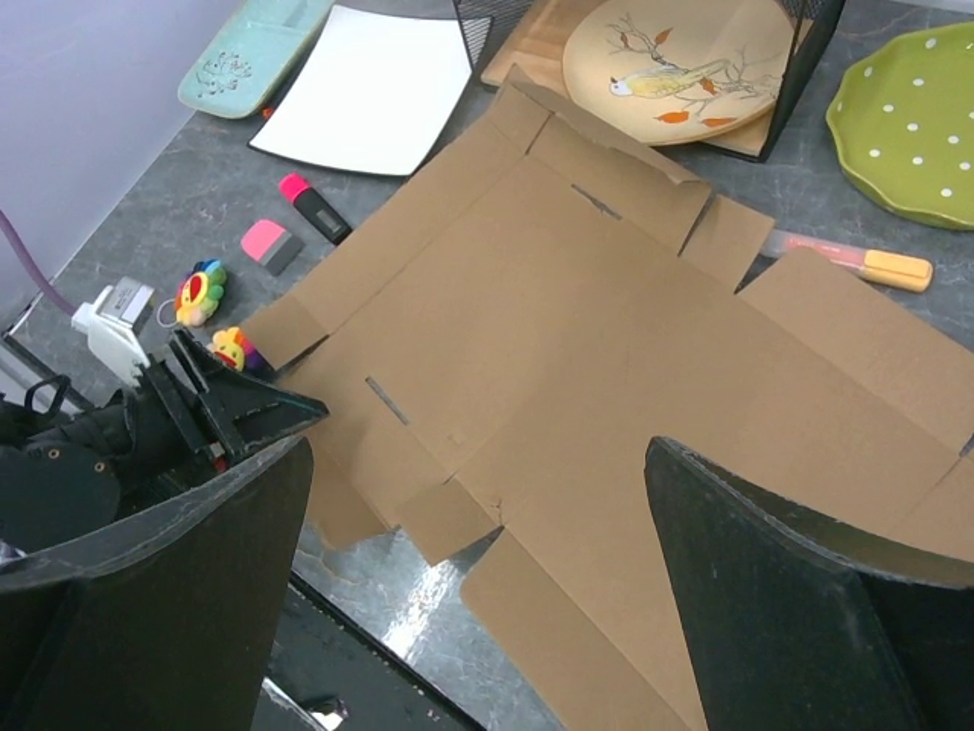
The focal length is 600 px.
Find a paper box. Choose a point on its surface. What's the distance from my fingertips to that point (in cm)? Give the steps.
Where the fingertips would meet: at (476, 450), depth ≈ 14.9 cm
Paper box: at (533, 312), depth ≈ 50.3 cm
Ahead = object depth - fingertip depth = 50.3 - 14.9 = 35.4 cm
Right of the fingertips ≈ 4.3 cm
Down from the fingertips ≈ -6.6 cm
Straight-line distance = √(ahead² + right² + down²) = √(35.4² + 4.3² + (-6.6)²) = 36.3 cm
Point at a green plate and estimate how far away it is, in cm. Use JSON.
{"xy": [901, 110], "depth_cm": 48.1}
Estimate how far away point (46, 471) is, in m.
0.299
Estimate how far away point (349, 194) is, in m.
0.605
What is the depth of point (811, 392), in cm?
42.5
